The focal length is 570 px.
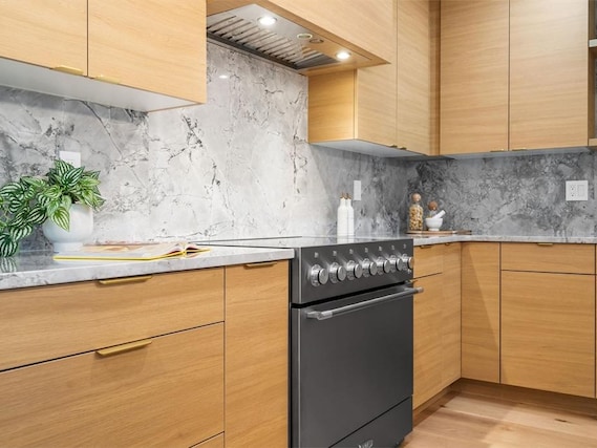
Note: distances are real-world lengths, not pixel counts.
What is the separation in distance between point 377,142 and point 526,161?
119 cm

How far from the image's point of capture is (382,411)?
2.30 metres

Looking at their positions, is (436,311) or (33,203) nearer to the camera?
(33,203)

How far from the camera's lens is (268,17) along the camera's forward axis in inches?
81.3

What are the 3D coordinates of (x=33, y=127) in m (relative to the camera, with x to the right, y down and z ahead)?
(-0.80, -0.29, 1.72)

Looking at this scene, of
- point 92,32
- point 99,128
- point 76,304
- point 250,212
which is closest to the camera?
point 76,304

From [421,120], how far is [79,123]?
216 centimetres

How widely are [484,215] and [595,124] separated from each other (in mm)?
843

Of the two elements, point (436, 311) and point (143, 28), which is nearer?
point (143, 28)

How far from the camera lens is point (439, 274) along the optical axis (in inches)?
117

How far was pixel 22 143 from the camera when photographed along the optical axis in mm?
1689

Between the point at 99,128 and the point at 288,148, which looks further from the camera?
the point at 288,148

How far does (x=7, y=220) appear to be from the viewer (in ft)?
5.04

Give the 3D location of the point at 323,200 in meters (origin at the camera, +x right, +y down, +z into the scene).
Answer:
(0.14, -0.12, 3.07)

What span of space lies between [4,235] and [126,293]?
42 cm

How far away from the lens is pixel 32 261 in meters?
1.39

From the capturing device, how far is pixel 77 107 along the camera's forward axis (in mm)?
1845

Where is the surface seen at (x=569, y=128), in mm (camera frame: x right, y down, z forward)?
(1490, -526, 3117)

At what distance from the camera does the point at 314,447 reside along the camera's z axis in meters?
1.90

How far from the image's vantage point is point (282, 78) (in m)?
2.75

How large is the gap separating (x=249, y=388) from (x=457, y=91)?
2464mm

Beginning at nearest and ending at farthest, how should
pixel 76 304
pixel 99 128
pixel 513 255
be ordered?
1. pixel 76 304
2. pixel 99 128
3. pixel 513 255

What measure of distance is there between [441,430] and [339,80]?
70.1 inches
